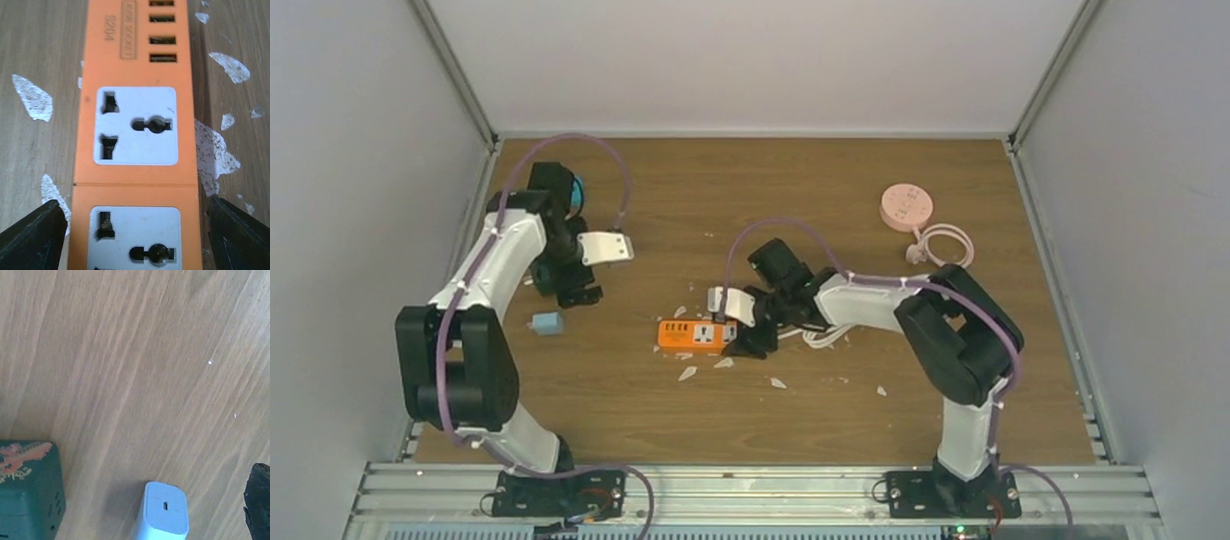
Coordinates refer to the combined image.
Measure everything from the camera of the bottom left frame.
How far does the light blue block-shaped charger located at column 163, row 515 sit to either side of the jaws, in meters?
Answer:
Best guess: 0.035 meters to the right.
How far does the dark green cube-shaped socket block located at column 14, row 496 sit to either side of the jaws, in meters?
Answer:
Best guess: 0.049 meters to the left.
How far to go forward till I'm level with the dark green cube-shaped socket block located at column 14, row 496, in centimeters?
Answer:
4.5 centimeters more.
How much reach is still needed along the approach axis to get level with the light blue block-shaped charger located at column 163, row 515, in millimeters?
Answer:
54 millimeters from the fingertips.
